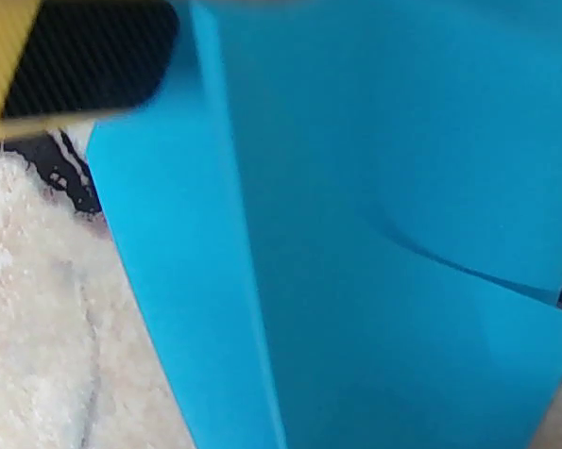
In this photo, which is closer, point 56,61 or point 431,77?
point 56,61

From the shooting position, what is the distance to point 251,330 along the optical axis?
11.4 cm

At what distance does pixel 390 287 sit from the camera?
11.1 centimetres

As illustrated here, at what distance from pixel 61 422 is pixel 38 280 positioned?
0.097 ft

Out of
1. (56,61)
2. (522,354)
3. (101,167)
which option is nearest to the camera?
(56,61)

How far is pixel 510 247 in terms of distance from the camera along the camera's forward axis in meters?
0.111

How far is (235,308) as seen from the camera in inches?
4.56

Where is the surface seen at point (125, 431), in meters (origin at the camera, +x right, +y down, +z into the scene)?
(-0.031, 0.040, 0.117)

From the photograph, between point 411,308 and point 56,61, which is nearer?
point 56,61

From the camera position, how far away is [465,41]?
11.7cm

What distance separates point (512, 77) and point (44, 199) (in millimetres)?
99

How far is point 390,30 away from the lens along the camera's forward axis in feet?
0.388

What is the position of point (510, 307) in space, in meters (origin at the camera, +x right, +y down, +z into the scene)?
(0.041, 0.015, 0.109)

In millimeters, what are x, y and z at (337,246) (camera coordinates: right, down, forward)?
(10, 4, 112)

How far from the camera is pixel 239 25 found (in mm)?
115

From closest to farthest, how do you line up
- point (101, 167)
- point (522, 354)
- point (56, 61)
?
point (56, 61), point (522, 354), point (101, 167)

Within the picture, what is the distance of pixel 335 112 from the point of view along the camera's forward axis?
11.6cm

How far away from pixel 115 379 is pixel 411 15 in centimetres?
9.2

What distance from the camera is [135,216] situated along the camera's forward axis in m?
0.124

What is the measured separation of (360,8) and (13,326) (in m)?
0.096

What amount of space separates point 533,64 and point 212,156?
0.065 meters
